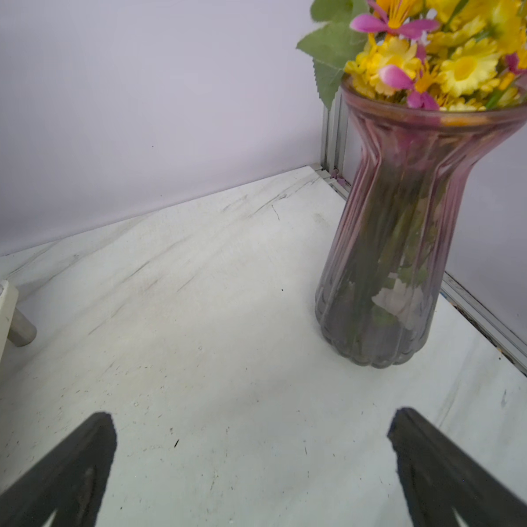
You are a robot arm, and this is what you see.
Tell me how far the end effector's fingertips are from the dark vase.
about 142 mm
